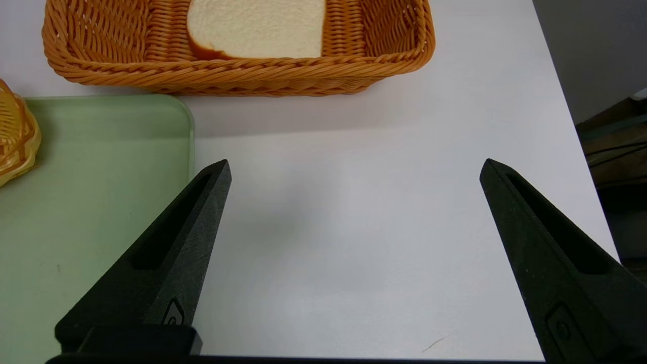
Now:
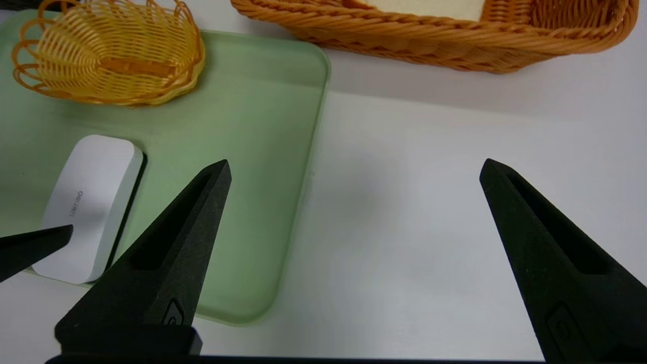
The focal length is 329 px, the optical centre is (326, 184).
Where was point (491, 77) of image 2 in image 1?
[345, 97]
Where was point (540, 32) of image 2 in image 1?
[367, 60]
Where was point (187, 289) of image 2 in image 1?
on the gripper
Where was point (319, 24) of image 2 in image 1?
[162, 80]
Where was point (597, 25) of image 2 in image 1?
[410, 48]
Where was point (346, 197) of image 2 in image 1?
[238, 242]
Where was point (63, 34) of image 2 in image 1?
out of view
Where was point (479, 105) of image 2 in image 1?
[342, 125]
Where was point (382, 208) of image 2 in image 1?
[276, 242]
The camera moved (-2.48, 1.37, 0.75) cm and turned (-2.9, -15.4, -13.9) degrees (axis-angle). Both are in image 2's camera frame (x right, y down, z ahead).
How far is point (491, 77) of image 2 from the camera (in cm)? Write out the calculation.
Match in image 1: (345, 97)
Lens distortion: small
Corrected for the turn = (345, 97) rotated by (2.9, 15.4, 13.9) degrees = (462, 92)
Shift in x = 462 - 491 = -29 px
Pixels from centre = 462 - 326 = 136 px
Depth = (focal length * move right - pixels from centre * move ahead) / shift = (329 * (-2.48) - 136 * 0.75) / (-29) = (-815.92 - 102) / (-29) = -917.92 / (-29) = 31.7 cm
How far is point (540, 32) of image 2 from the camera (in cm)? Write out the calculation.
Match in image 1: (367, 60)
Lens distortion: small
Corrected for the turn = (367, 60) rotated by (2.9, 15.4, 13.9) degrees = (499, 55)
Shift in x = 499 - 540 = -41 px
Pixels from centre = 499 - 326 = 173 px
Depth = (focal length * move right - pixels from centre * move ahead) / shift = (329 * (-2.48) - 173 * 0.75) / (-41) = (-815.92 - 129.75) / (-41) = -945.67 / (-41) = 23.1 cm
